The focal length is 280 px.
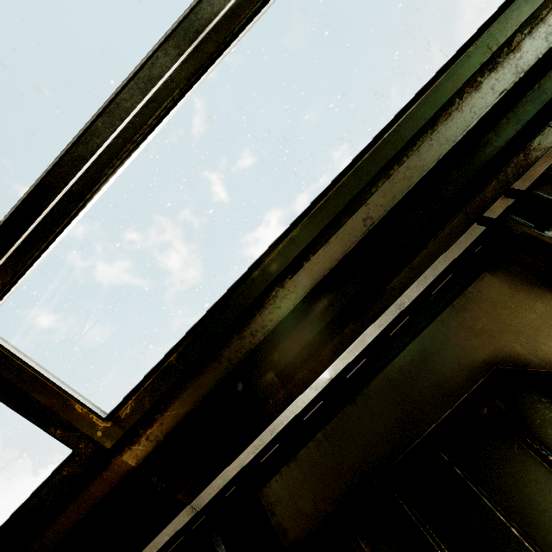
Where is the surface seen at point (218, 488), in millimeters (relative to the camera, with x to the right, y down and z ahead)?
(-252, 936, 1215)

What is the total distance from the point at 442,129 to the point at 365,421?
1.17 metres

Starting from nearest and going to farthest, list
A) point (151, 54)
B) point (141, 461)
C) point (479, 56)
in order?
1. point (151, 54)
2. point (479, 56)
3. point (141, 461)

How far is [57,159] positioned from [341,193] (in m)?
0.98

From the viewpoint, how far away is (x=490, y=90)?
1040 millimetres

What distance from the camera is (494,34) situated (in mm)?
1009

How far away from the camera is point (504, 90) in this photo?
104cm

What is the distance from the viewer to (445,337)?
1073 mm

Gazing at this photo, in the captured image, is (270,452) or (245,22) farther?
(270,452)

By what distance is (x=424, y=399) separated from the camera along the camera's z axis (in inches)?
40.6

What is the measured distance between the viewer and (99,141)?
0.94 m

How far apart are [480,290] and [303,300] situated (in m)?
0.69

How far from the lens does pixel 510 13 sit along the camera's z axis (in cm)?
100

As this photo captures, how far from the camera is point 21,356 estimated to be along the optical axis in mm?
1056

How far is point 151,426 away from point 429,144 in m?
1.57

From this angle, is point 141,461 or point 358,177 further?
point 141,461

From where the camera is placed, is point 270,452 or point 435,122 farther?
point 270,452

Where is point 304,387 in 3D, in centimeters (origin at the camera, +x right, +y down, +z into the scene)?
(12, 47, 117)

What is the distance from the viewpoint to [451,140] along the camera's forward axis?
1058mm

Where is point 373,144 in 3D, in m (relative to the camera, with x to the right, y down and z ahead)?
(0.37, -0.49, 1.04)

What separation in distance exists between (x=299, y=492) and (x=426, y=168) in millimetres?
1370

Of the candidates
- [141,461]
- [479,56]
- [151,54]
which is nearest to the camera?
[151,54]

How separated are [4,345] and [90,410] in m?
0.40
